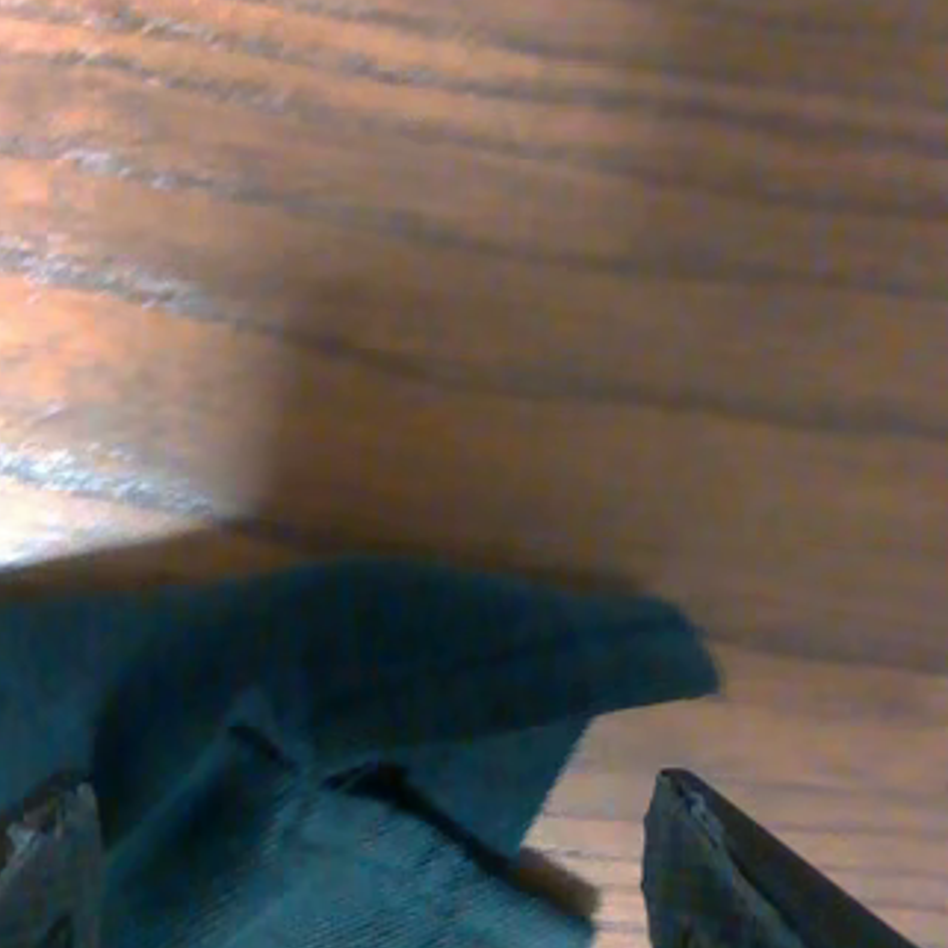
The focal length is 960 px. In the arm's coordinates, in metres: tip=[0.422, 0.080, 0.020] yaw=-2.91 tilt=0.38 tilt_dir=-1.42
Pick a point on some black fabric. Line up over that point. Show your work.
Black fabric: pixel (314, 722)
Going straight down, the gripper lands at: (360, 758)
Gap right in the picture ≈ -0.005 m
Gap up in the picture ≈ 0.004 m
Picture right, in the arm's axes = (cos(yaw), sin(yaw)) = (cos(-2.91), sin(-2.91)) = (-0.973, -0.230)
Picture up, in the arm's axes = (-sin(yaw), cos(yaw)) = (0.230, -0.973)
Move = gap right · picture right + gap up · picture up = -0.005 · (-0.973, -0.230) + 0.004 · (0.230, -0.973) = (0.006, -0.003) m
Goal = tip + move = (0.422, 0.080) + (0.006, -0.003) = (0.428, 0.077) m
Length of the move = √(0.006² + (-0.003)²) = 0.007 m
Lined up to begin with (within 0.02 m)? 0.007 < 0.02, so yes
